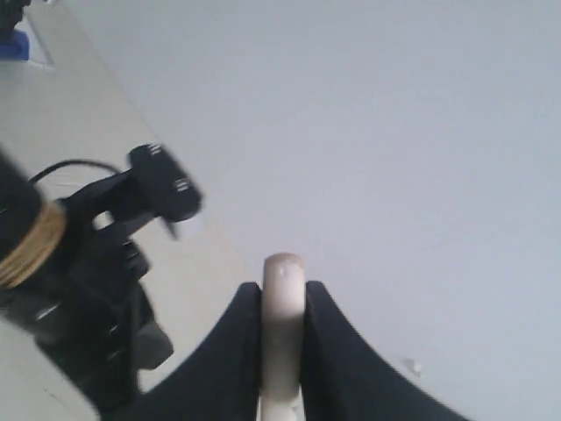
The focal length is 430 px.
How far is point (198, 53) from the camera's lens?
920mm

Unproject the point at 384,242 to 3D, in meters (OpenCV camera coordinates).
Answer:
(0.140, 0.065, 0.574)

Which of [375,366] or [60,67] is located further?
[60,67]

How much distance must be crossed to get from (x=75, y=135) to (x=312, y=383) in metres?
0.85

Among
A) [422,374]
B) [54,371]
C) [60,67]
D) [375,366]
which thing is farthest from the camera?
[60,67]

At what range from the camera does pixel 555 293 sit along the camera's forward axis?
1.427ft

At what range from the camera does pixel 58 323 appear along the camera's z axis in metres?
0.28

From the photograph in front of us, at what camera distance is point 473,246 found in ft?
1.62

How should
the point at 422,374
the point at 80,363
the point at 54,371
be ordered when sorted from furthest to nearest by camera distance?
the point at 422,374 > the point at 54,371 > the point at 80,363

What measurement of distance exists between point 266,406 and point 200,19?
940 millimetres

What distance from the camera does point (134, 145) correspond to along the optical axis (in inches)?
36.30

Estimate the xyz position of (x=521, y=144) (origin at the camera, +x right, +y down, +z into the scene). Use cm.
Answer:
(25.8, -5.2, 46.3)

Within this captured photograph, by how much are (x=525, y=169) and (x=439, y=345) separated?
0.731ft

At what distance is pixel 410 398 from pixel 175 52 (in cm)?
101.6

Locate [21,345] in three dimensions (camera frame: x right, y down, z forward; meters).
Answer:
(-0.267, 0.157, 0.452)

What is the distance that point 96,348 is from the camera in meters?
0.29

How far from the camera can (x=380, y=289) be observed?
0.57 m

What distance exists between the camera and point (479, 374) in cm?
48.1

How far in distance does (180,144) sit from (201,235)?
262mm

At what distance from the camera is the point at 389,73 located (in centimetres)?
58.7

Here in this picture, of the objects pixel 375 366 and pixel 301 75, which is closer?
pixel 375 366

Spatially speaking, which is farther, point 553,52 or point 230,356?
point 553,52
